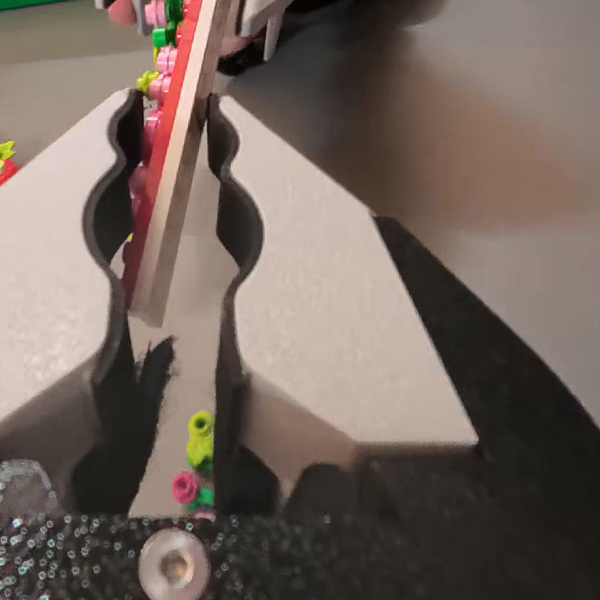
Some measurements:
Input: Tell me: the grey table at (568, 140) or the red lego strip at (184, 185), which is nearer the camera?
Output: the red lego strip
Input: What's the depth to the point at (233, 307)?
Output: 8 cm
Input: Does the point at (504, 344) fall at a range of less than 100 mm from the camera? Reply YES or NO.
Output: YES
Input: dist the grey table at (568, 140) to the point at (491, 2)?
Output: 10 cm
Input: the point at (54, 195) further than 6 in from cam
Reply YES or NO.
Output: NO
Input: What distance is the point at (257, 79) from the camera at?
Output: 28 cm
